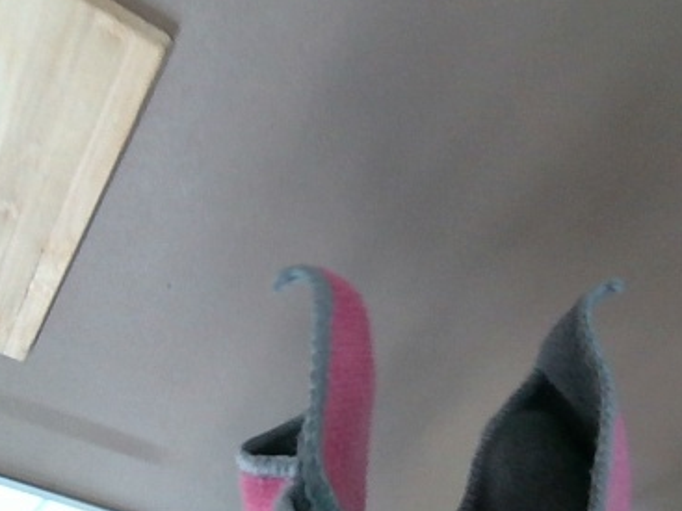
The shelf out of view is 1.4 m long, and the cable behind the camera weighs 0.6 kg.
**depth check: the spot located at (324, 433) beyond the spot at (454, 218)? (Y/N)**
N.

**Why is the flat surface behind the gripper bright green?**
The surface isn't bright green; it is a dull greyish brown.

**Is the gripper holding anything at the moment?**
No, there is nothing between the gripper's two tips.

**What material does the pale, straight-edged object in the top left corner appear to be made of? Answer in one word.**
Wood

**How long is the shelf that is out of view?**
The shelf is 1.4 m long.

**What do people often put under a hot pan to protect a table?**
A trivet or heat mat

